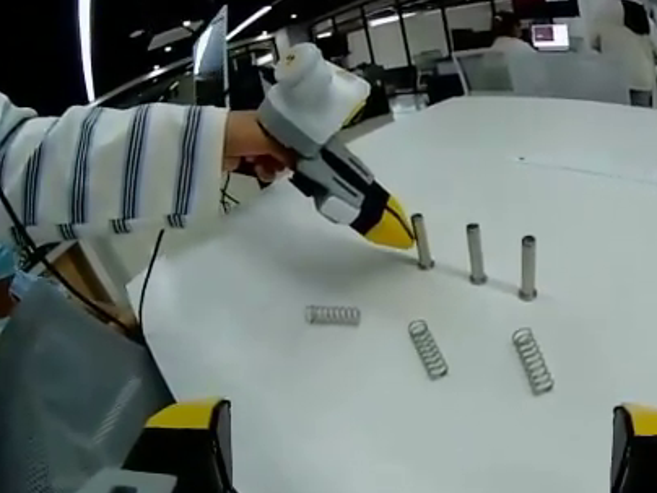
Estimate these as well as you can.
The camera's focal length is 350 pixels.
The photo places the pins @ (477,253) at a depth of 27.6 cm.
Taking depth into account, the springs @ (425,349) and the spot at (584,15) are 367.9 cm apart.
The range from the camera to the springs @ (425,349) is 24.8 cm.
